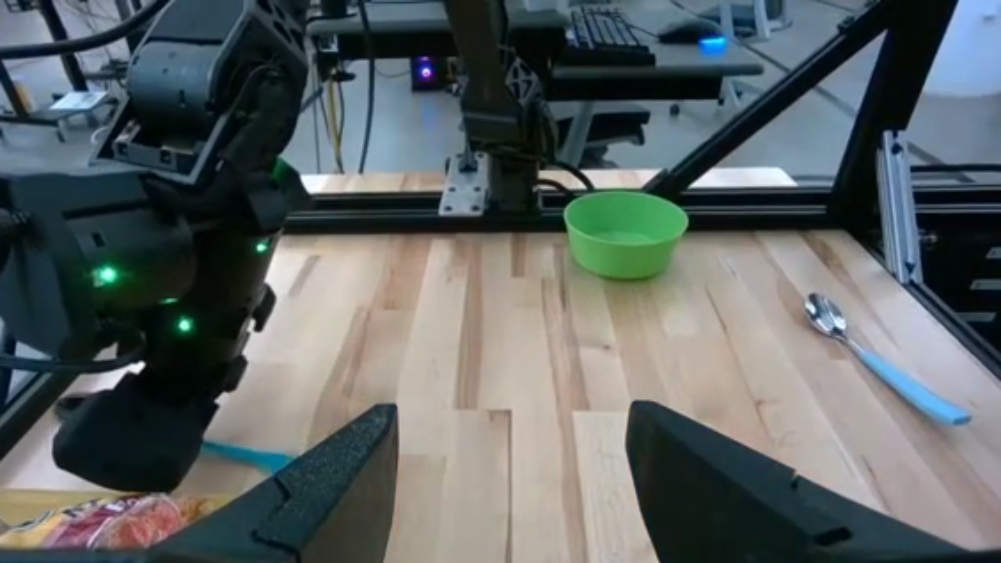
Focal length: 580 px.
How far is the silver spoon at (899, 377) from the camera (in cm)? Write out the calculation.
Real size ≈ 15.1 cm
Endpoints: (806, 300), (958, 425)
Size in pixels = sqrt((958 - 806)^2 + (425 - 300)^2) = 197 px
Depth = focal length * real size / size in pixels = 580 * 15.1 / 197 = 44.5 cm
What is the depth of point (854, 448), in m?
0.38
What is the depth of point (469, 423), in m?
0.41
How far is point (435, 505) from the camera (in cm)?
35.9
